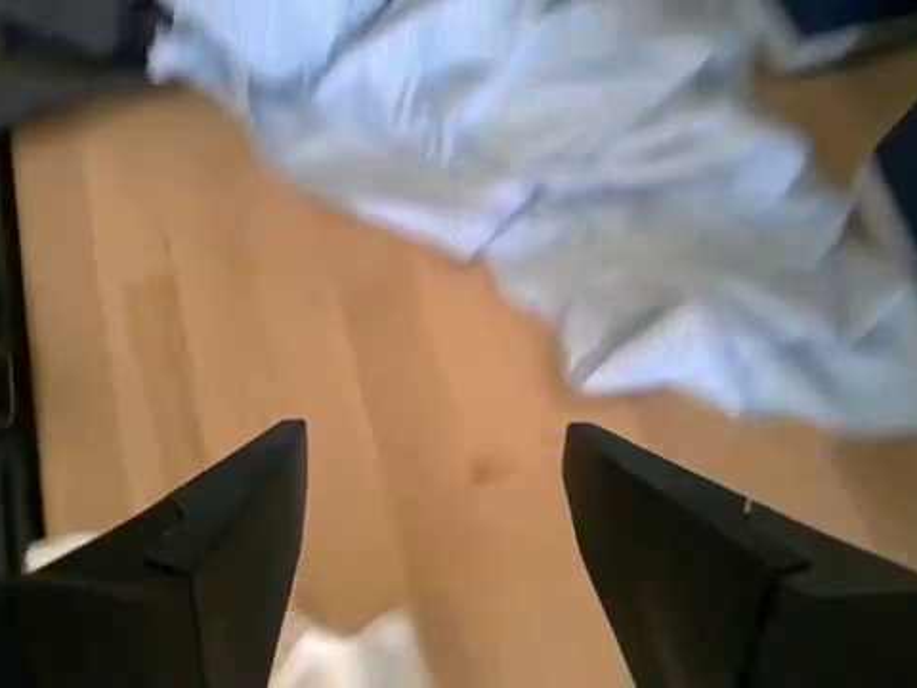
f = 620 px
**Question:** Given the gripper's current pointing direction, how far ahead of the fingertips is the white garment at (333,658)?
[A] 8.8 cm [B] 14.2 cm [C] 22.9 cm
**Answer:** [B] 14.2 cm

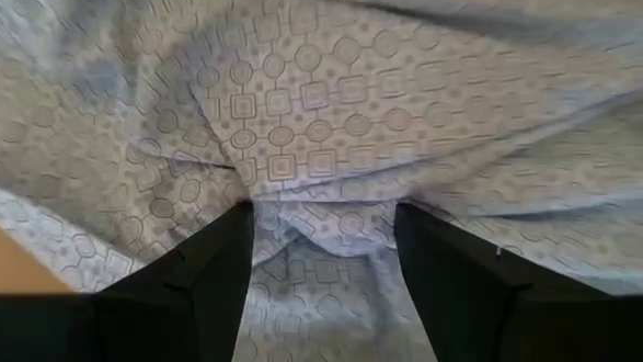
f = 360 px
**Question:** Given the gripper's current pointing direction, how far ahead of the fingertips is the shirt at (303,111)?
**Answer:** 1.0 cm

